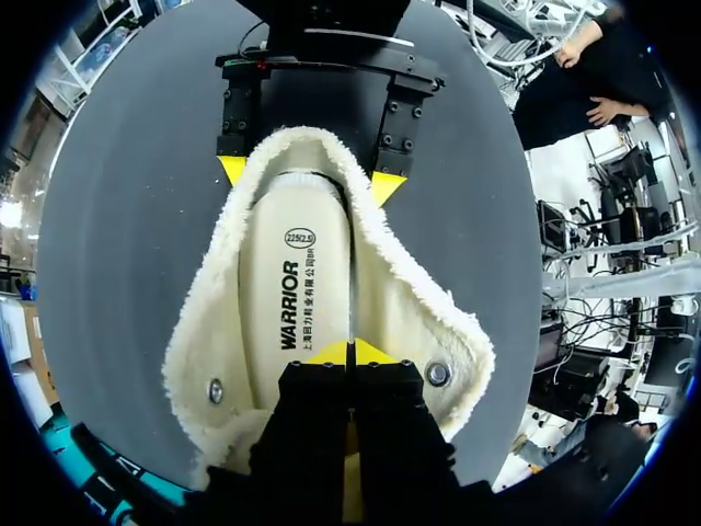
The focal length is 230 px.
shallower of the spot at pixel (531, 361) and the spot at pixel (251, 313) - The spot at pixel (251, 313)
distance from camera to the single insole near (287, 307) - 10.4 cm
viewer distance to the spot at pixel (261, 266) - 10.5 cm
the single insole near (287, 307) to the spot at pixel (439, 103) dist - 22.8 cm
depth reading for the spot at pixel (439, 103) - 18.3 cm
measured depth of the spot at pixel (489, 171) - 18.4 cm
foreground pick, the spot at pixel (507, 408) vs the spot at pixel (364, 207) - The spot at pixel (364, 207)
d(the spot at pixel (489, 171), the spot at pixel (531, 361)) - 20.7 cm
